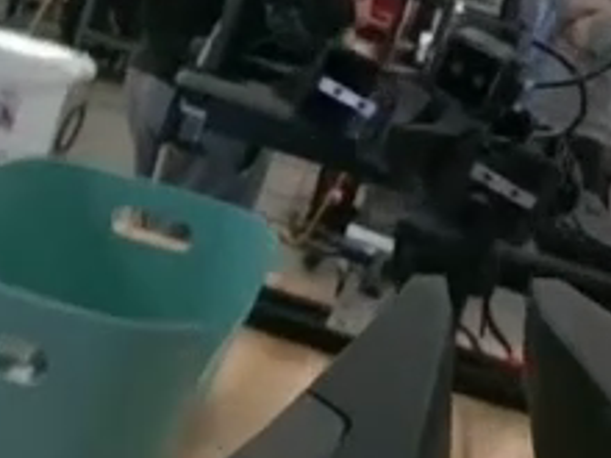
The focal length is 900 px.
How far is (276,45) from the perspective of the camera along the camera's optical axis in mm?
1342

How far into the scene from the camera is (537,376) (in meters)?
0.095

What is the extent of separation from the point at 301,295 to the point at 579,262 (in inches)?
18.94

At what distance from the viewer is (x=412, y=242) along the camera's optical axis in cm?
75.1

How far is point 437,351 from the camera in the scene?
0.084 meters

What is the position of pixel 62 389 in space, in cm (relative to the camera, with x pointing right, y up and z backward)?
(-10.3, -6.9, -40.9)

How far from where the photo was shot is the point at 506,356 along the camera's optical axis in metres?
0.823

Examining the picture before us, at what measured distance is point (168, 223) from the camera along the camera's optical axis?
2.175ft

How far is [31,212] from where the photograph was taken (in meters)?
0.642

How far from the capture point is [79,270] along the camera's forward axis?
0.669 metres

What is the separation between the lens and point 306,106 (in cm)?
63.6

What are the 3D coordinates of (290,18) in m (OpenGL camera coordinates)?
(-0.020, 0.312, -1.321)

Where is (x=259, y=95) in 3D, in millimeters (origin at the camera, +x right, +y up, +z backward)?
(-60, 186, -1253)
